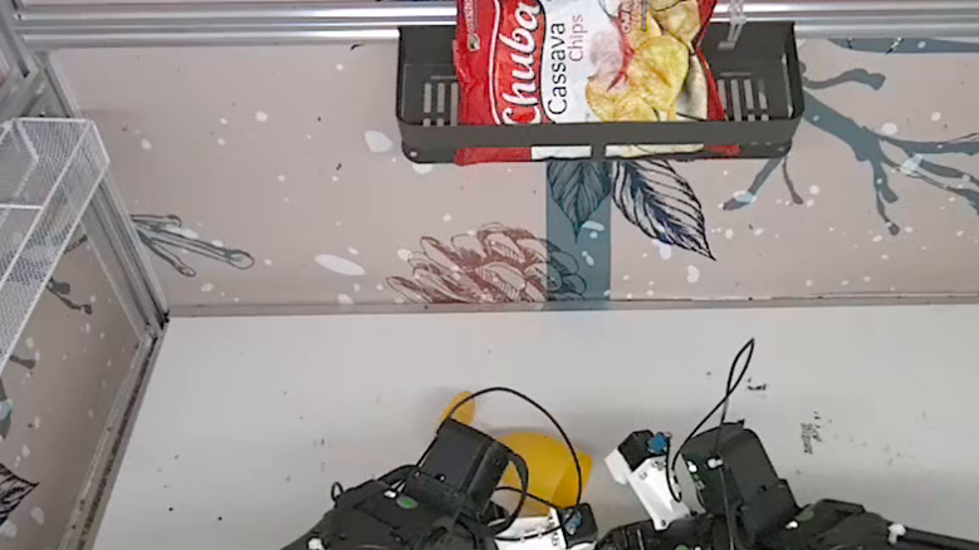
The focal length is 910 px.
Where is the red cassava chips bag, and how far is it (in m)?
(543, 63), 0.884 m
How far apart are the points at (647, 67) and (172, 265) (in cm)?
70.2
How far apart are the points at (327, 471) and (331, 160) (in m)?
0.379
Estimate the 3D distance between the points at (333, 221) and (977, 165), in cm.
80.2
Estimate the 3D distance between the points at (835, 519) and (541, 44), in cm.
52.2
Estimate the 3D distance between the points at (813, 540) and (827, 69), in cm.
59.9
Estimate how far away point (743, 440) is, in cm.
73.6
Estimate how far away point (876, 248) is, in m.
1.219
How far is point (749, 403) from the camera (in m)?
1.134
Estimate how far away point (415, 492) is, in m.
0.711
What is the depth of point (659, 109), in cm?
89.4
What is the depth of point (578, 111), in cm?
89.6
